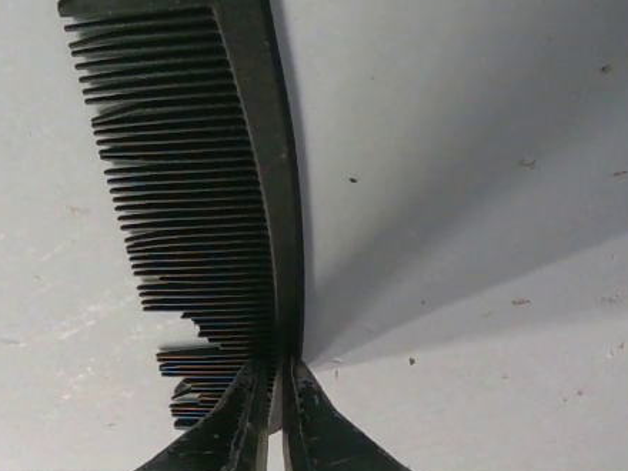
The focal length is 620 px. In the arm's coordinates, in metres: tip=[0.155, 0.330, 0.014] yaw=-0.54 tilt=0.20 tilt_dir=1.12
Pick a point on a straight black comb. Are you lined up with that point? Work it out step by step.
Straight black comb: at (167, 12)
Spot straight below the gripper: (274, 362)
Gap right in the picture ≈ -0.017 m
Gap up in the picture ≈ 0.082 m
Picture right, in the arm's axes = (cos(yaw), sin(yaw)) = (cos(-0.54), sin(-0.54)) = (0.858, -0.514)
Picture up, in the arm's axes = (-sin(yaw), cos(yaw)) = (0.514, 0.858)
Move = gap right × picture right + gap up × picture up = -0.017 × (0.858, -0.514) + 0.082 × (0.514, 0.858) = (0.028, 0.079) m
New position = tip + move = (0.155, 0.330) + (0.028, 0.079) = (0.183, 0.409) m
Distance to move = √(0.028² + 0.079²) = 0.084 m
Lined up (within 0.02 m)? 0.084 ≥ 0.02, so no
